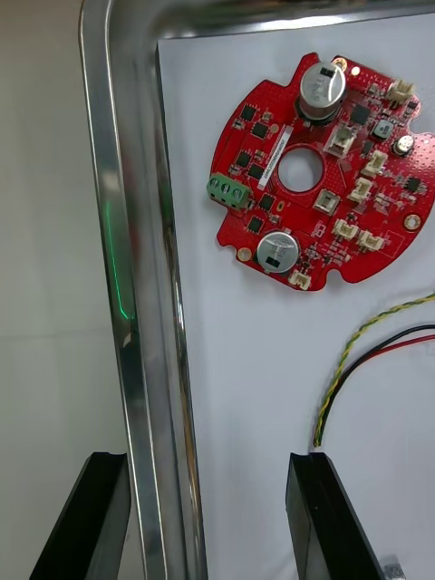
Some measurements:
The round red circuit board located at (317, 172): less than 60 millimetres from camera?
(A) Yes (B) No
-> (B) No
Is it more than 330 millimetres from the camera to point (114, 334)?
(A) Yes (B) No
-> (B) No
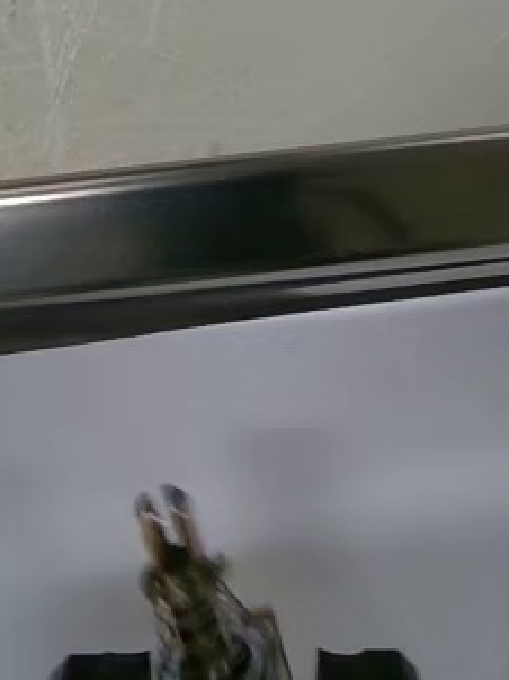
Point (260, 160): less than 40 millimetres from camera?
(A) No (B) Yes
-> (A) No
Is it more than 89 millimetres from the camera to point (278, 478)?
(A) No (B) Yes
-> (B) Yes
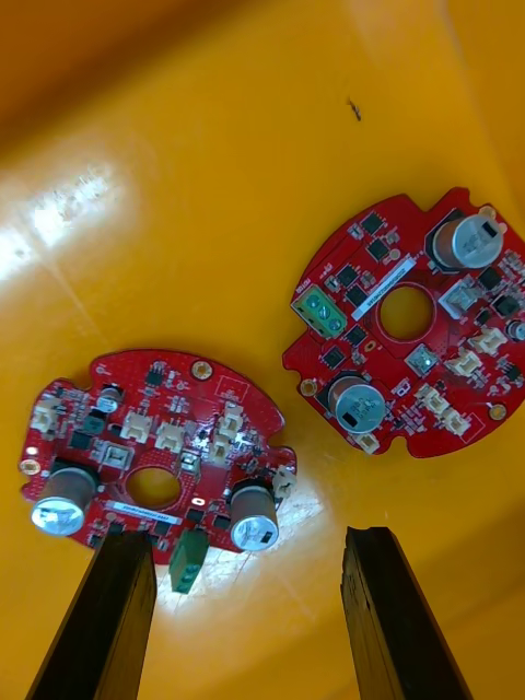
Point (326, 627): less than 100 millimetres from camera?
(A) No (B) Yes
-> (A) No
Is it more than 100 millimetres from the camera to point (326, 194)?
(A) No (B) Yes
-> (B) Yes
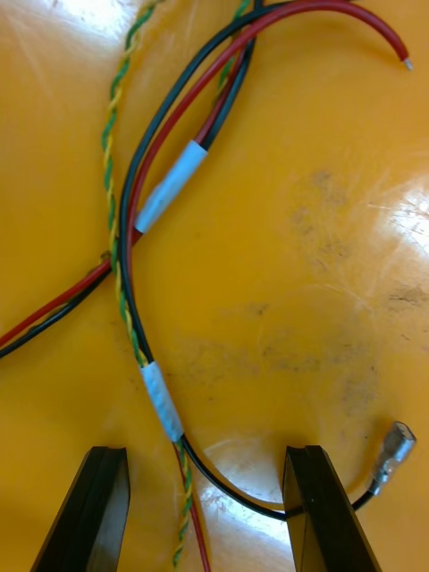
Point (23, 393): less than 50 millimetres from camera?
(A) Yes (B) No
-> (B) No
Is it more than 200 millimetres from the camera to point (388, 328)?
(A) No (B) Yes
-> (A) No
